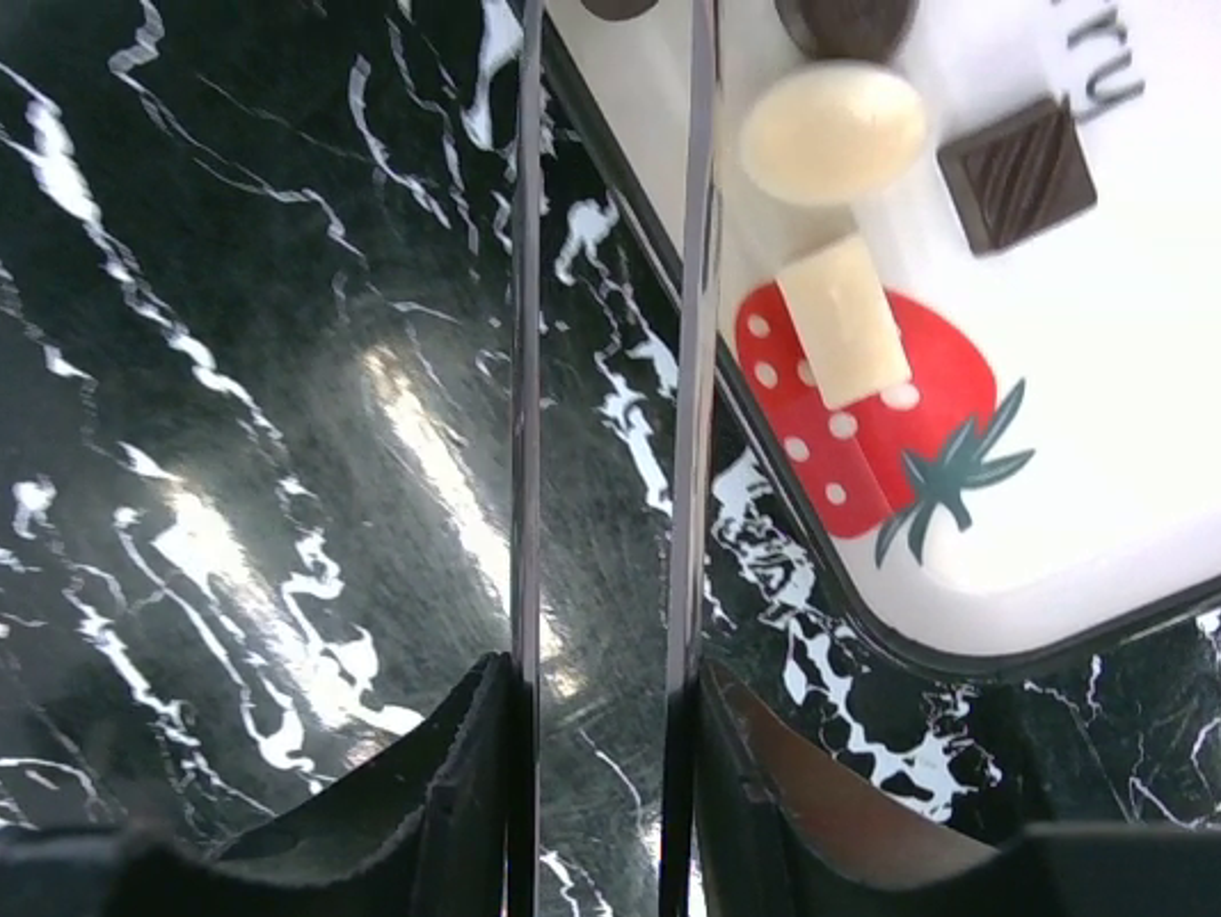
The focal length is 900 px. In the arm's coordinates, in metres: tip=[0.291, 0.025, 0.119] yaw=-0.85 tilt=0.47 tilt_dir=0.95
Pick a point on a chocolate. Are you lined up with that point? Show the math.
Chocolate: pixel (1018, 177)
Going straight down, the gripper lands at: (652, 470)
Gap right in the picture: about 0.082 m
Gap up in the picture: about 0.075 m
Picture right, in the arm's axes = (cos(yaw), sin(yaw)) = (cos(-0.85), sin(-0.85)) = (0.660, -0.751)
Picture up, in the arm's axes = (-sin(yaw), cos(yaw)) = (0.751, 0.660)
Move = gap right * picture right + gap up * picture up = 0.082 * (0.660, -0.751) + 0.075 * (0.751, 0.660) = (0.110, -0.012) m
New position = tip + move = (0.291, 0.025) + (0.110, -0.012) = (0.401, 0.013) m
Distance to move = sqrt(0.110^2 + (-0.012)^2) = 0.111 m
Lined up (within 0.02 m)? 0.111 >= 0.02, so no
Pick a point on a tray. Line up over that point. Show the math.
Tray: pixel (1148, 337)
Going straight down, the gripper lands at: (652, 470)
Gap right in the picture: about 0.122 m
Gap up in the picture: about 0.038 m
Picture right, in the arm's axes = (cos(yaw), sin(yaw)) = (cos(-0.85), sin(-0.85)) = (0.660, -0.751)
Picture up, in the arm's axes = (-sin(yaw), cos(yaw)) = (0.751, 0.660)
Move = gap right * picture right + gap up * picture up = 0.122 * (0.660, -0.751) + 0.038 * (0.751, 0.660) = (0.109, -0.067) m
New position = tip + move = (0.291, 0.025) + (0.109, -0.067) = (0.400, -0.042) m
Distance to move = sqrt(0.109^2 + (-0.067)^2) = 0.128 m
Lined up before moving (within 0.02 m)? 0.128 >= 0.02, so no
